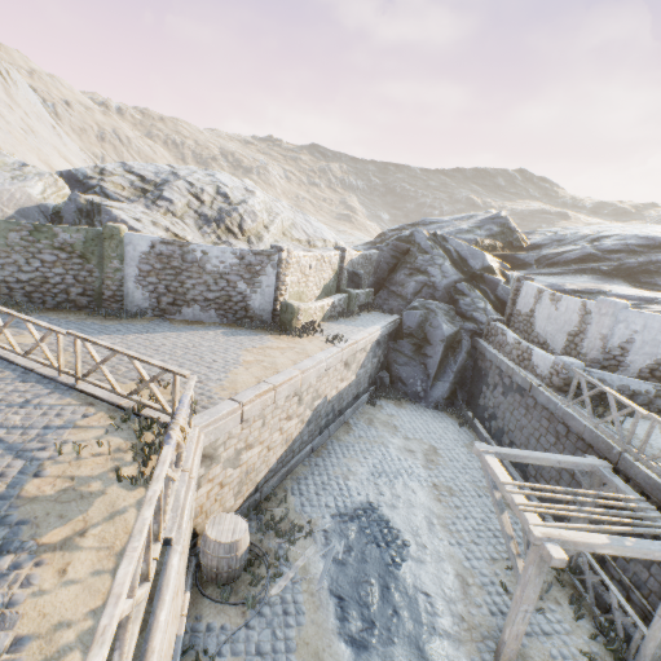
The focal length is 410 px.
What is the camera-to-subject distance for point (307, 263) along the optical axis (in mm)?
18179

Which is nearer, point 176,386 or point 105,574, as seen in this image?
point 105,574

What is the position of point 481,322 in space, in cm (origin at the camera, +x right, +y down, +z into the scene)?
(736, -36, 2028)

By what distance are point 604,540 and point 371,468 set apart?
24.6 feet

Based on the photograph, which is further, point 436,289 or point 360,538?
point 436,289

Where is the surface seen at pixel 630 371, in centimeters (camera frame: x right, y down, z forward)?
(976, 136, 1357)

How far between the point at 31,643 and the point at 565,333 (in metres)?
16.3

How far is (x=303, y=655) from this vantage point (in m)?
7.44

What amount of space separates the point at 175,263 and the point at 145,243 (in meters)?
1.19

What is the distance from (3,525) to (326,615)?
612 cm

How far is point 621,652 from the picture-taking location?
829 centimetres

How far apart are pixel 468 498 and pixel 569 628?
4291 millimetres

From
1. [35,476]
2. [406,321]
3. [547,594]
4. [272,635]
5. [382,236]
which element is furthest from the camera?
[382,236]

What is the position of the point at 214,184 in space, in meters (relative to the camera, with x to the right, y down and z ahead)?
(-7.07, -8.84, 25.29)

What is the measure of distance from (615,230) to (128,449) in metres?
32.0

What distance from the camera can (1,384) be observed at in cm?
893

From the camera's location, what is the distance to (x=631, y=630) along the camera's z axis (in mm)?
8560

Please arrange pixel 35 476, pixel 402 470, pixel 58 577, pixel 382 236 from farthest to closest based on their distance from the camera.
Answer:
pixel 382 236, pixel 402 470, pixel 35 476, pixel 58 577

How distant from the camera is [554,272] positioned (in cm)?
2576

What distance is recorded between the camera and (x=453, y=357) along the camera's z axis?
65.1 ft

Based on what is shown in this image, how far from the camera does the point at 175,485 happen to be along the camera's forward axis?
20.4 ft

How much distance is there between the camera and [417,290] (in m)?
21.9
